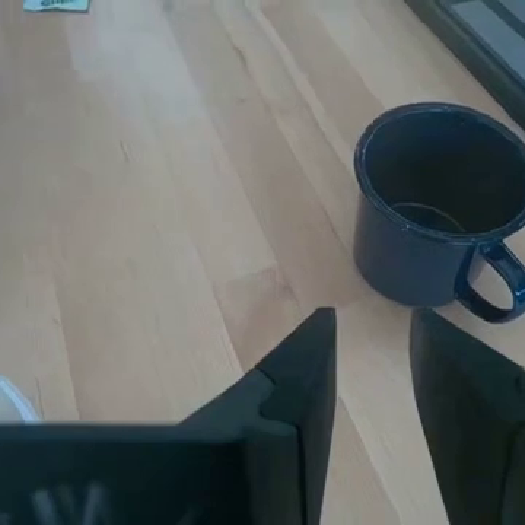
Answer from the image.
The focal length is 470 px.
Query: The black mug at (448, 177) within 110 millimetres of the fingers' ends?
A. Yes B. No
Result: B.
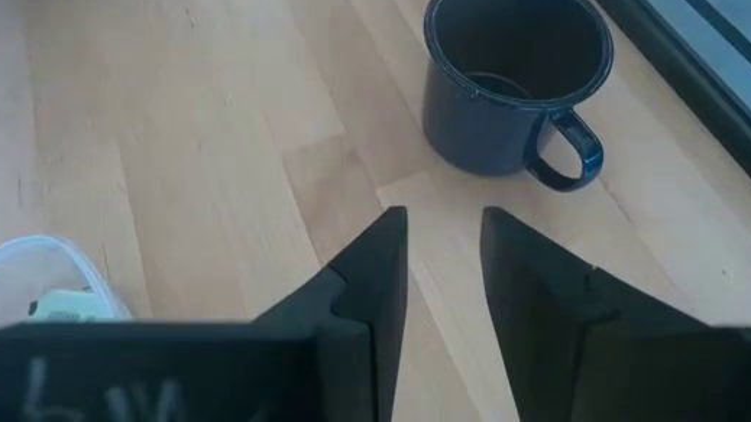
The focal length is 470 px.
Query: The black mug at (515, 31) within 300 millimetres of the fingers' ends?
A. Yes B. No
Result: A.
